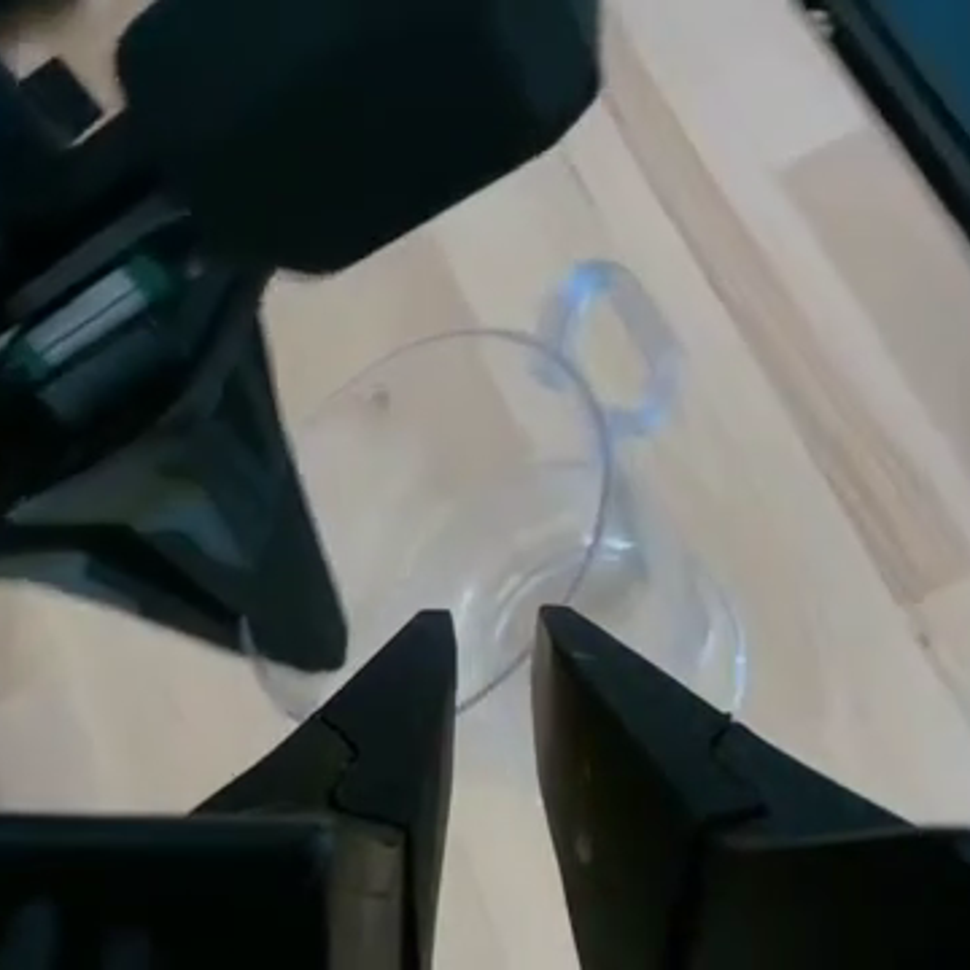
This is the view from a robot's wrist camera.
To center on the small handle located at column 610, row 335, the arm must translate right.
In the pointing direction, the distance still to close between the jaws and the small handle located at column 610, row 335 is 0.273 m.
